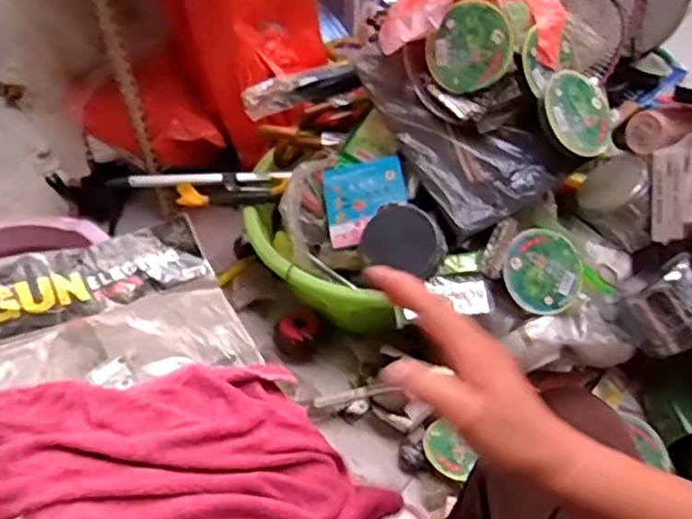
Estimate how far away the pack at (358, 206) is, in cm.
111.9
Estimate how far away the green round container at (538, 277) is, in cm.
108.1
